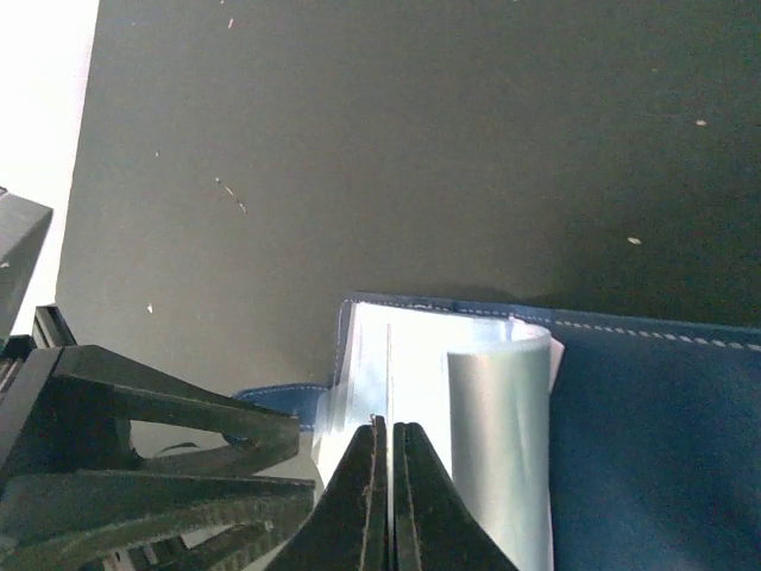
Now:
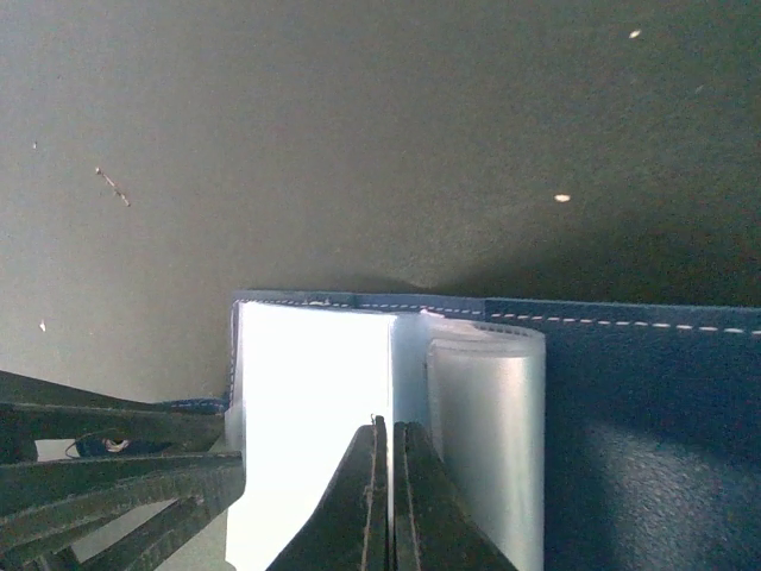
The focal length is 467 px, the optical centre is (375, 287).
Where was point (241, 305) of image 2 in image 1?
[350, 304]
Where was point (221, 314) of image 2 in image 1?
[330, 310]
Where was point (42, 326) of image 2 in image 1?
[153, 309]
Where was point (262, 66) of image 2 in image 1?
[380, 107]
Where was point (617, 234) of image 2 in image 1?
[680, 269]
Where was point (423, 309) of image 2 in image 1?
[511, 316]
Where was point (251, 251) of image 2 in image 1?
[360, 259]
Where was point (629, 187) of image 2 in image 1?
[692, 233]
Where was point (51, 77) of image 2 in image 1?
[178, 98]
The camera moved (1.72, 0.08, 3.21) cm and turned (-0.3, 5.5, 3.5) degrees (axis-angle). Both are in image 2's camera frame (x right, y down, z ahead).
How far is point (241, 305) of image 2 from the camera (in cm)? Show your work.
Same point in image 1: (350, 304)
Lens distortion: small
With the camera's turn undone = (350, 304) rotated by (0.3, -5.5, -3.5) degrees = (306, 305)
Parallax in x = 306 - 241 = 65 px
Pixels from centre = 306 - 375 = -69 px
Depth = (focal length × move right - pixels from centre × move ahead) / parallax = (467 × 1.72 - (-69) × 3.21) / 65 = (803.24 - (-221.49)) / 65 = 1024.73 / 65 = 15.8 cm
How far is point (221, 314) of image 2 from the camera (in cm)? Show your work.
Same point in image 1: (330, 310)
Lens distortion: small
With the camera's turn undone = (330, 310) rotated by (0.3, -5.5, -3.5) degrees = (286, 312)
Parallax in x = 286 - 221 = 65 px
Pixels from centre = 286 - 375 = -89 px
Depth = (focal length × move right - pixels from centre × move ahead) / parallax = (467 × 1.72 - (-89) × 3.21) / 65 = (803.24 - (-285.69)) / 65 = 1088.93 / 65 = 16.8 cm
